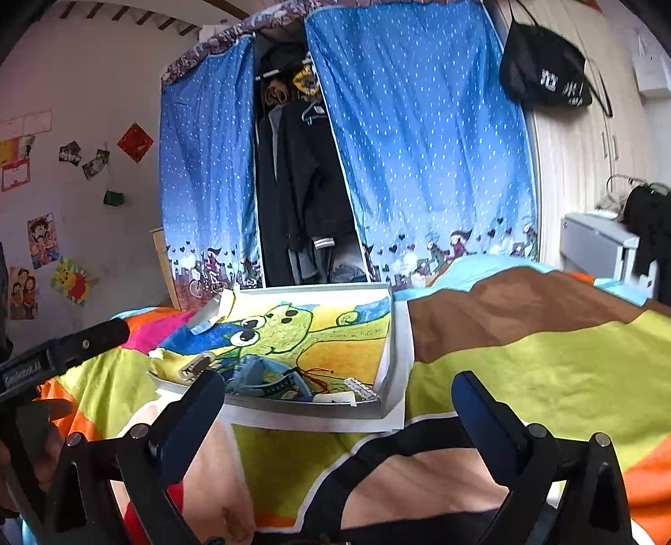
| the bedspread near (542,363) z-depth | 9.2 inches |
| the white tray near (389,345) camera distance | 12.5 inches |
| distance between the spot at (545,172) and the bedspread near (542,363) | 32.4 inches |
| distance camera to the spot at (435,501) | 6.5 inches |
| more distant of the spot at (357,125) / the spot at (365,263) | The spot at (365,263) |
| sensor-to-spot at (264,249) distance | 43.2 inches |
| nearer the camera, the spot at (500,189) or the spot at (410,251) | The spot at (500,189) |
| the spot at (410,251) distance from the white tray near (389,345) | 26.0 inches |
